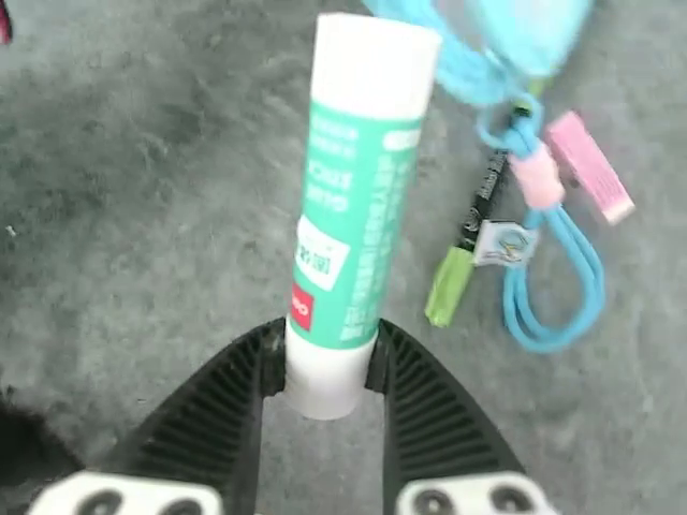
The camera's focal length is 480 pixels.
If a tape measure were stretched from the pink eraser at 587,167 to the green-capped marker at 469,252, which way would it unroll in the image, left or right?
left
Which way, left or right, should you tell someone standing in front of the camera and facing it to turn so the pink eraser at 587,167 is straight ahead?
left
If a spotlight sweeping sideways lit the green-capped marker at 469,252 first and then the green-and-white glue stick at 351,209, which way was it moving, left or right?
left
A robot reported the green-and-white glue stick at 351,209 as the less distant object compared with the pink eraser at 587,167. Was that report accurate?
yes
